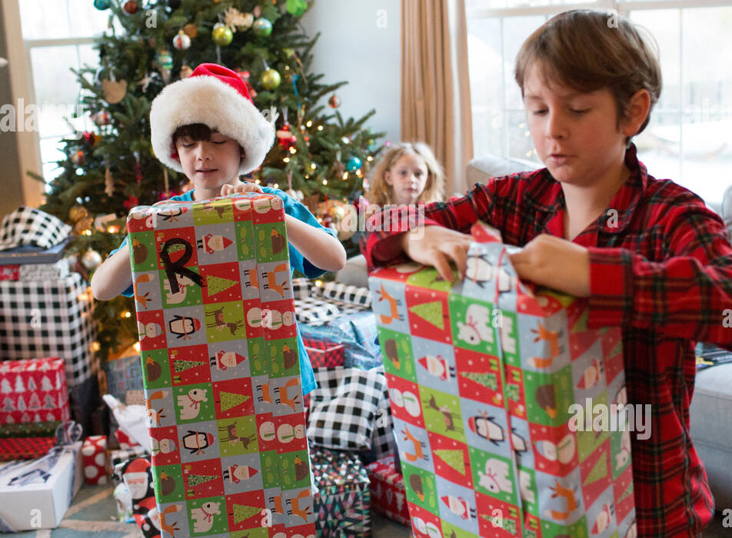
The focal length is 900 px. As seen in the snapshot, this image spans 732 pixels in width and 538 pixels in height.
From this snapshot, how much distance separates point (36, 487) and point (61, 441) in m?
0.30

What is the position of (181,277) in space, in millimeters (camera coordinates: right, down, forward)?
(-240, 11, 1181)

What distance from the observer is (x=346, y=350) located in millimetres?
3012

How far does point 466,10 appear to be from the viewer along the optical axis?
13.8 feet

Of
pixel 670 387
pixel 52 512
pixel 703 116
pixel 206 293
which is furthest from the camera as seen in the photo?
pixel 703 116

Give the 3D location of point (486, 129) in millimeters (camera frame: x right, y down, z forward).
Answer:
(588, -682, 4382)

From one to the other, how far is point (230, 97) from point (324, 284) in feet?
6.47

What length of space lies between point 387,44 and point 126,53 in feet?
4.68

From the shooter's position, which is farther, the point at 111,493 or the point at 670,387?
the point at 111,493

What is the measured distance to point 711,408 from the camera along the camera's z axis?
8.40 feet

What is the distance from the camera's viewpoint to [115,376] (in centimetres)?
343

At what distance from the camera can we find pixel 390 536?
266cm

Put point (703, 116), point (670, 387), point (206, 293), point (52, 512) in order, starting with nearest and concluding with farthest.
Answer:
1. point (670, 387)
2. point (206, 293)
3. point (52, 512)
4. point (703, 116)

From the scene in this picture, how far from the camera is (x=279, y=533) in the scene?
1274mm

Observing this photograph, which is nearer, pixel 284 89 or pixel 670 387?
pixel 670 387

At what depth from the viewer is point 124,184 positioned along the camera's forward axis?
3.77m

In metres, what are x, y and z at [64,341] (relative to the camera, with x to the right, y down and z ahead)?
(-1.10, 0.27, 3.33)

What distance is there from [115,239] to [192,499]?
7.99ft

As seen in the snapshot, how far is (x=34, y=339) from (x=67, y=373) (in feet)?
0.56

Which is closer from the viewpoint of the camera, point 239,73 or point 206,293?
point 206,293

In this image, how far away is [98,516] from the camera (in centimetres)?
292

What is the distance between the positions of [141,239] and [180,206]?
0.07 meters

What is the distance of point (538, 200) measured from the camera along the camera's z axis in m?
1.12
